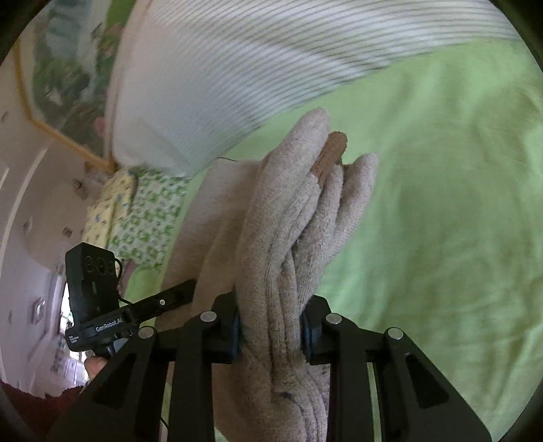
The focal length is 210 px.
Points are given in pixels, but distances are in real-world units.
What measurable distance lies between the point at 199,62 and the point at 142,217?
51.7 centimetres

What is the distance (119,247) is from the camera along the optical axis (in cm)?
56.2

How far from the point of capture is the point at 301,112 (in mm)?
295

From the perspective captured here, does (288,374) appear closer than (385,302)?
Yes

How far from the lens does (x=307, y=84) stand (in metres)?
0.253

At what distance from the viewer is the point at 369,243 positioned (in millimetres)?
196

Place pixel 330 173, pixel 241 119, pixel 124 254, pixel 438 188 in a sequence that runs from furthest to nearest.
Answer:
pixel 124 254, pixel 241 119, pixel 438 188, pixel 330 173

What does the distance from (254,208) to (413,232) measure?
0.159 meters

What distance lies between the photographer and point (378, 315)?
0.163 metres

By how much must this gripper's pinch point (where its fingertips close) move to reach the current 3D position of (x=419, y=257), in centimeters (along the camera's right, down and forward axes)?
(13.6, -0.8, 2.3)

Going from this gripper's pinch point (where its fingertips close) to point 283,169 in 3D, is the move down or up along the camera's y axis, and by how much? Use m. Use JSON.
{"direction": "up", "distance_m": 0.062}

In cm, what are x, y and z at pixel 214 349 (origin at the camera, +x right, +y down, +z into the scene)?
(-2.1, 4.6, 6.6)

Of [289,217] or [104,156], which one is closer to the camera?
[289,217]

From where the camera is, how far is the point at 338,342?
6.6 centimetres

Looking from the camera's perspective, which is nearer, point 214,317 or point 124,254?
point 214,317

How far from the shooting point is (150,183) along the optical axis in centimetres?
59.1

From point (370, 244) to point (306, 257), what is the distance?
13.5cm

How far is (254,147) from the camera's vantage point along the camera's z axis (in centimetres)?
37.1

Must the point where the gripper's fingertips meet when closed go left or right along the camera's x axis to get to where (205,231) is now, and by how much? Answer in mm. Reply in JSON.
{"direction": "left", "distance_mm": 54}

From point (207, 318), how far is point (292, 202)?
6.3 cm

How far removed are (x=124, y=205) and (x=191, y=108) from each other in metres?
0.466

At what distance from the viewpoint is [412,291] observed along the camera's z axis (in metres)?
0.147

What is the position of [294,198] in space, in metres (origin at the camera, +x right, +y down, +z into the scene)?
(0.012, -0.012, 0.094)

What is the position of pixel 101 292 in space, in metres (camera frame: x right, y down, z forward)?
(-0.142, 0.057, 0.127)

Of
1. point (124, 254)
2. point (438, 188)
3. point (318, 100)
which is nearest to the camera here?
point (438, 188)

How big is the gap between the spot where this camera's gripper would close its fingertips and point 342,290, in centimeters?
10.7

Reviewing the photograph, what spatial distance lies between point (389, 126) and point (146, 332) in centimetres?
29.1
